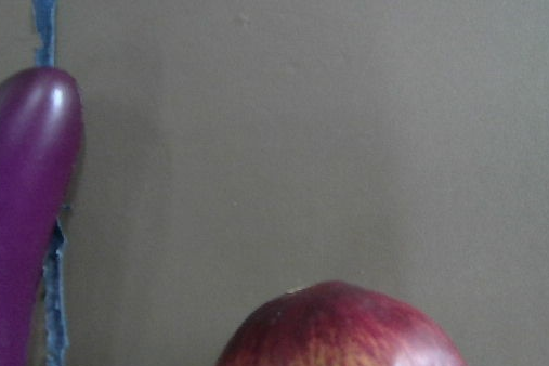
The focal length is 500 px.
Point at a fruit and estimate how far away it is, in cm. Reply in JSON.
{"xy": [330, 335], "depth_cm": 14.0}
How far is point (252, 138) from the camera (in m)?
0.207
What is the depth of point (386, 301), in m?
0.160
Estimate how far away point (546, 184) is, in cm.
20.9
